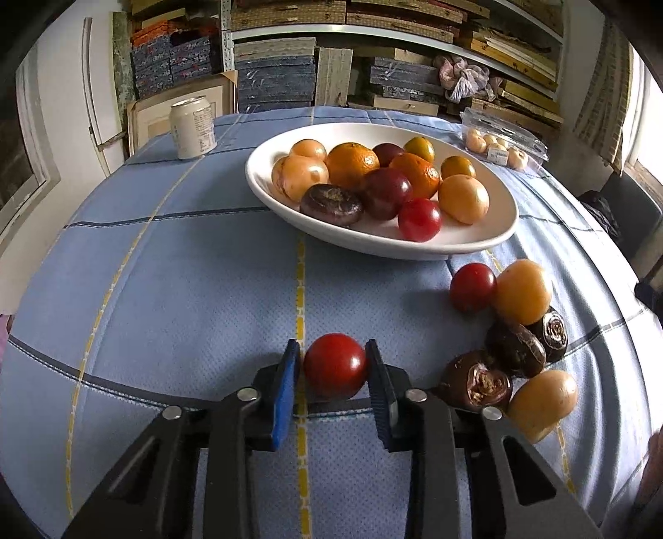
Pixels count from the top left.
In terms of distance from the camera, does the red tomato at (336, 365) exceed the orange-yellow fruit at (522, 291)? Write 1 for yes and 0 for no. 0
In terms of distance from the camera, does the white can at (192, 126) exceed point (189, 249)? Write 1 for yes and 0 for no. 1
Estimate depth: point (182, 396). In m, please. 0.108
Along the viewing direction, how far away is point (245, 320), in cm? 14.1
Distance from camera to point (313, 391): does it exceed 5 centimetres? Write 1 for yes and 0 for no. 1
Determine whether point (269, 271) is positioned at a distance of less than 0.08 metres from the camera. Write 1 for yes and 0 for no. 0
